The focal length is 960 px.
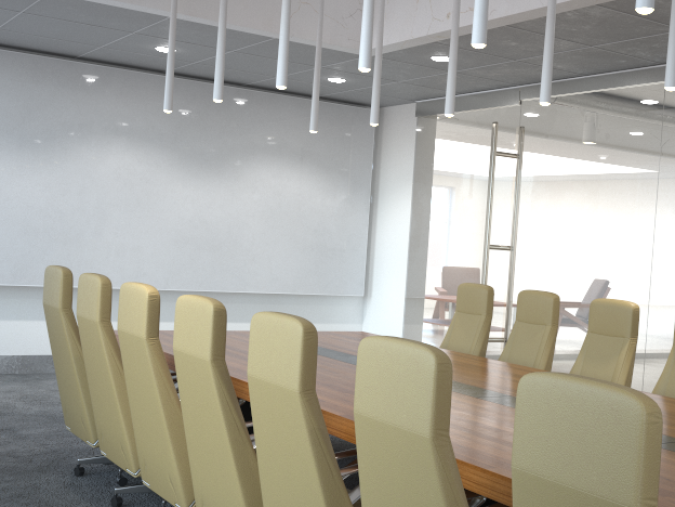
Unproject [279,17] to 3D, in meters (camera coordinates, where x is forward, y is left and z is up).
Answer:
(8.66, 0.51, 2.09)

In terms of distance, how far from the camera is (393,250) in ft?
40.9

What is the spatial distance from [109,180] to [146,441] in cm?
631

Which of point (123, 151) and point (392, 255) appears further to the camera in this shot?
point (392, 255)

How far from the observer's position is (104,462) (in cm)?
662

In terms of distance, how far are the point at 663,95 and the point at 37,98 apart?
6489mm

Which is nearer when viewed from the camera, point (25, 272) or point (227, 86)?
point (25, 272)

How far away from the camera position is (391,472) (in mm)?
2967

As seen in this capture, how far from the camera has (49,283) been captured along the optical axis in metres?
6.42

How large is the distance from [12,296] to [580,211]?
6157 millimetres

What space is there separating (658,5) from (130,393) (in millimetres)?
4451

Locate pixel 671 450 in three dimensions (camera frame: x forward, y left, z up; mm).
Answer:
(3994, -1427, -841)

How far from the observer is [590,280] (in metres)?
9.34

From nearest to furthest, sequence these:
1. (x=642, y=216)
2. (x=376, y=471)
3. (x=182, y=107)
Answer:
(x=376, y=471) < (x=642, y=216) < (x=182, y=107)

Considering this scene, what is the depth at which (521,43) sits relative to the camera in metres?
8.29

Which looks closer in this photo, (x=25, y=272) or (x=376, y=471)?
(x=376, y=471)

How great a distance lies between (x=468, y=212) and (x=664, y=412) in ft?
20.4

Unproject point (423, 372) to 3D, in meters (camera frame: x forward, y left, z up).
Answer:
(2.78, -0.25, -0.35)

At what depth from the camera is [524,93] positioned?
33.8 ft

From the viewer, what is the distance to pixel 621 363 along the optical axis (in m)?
6.54

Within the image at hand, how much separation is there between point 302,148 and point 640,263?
494cm

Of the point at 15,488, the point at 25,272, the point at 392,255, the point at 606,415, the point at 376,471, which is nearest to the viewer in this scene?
the point at 606,415

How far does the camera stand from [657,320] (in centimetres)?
858
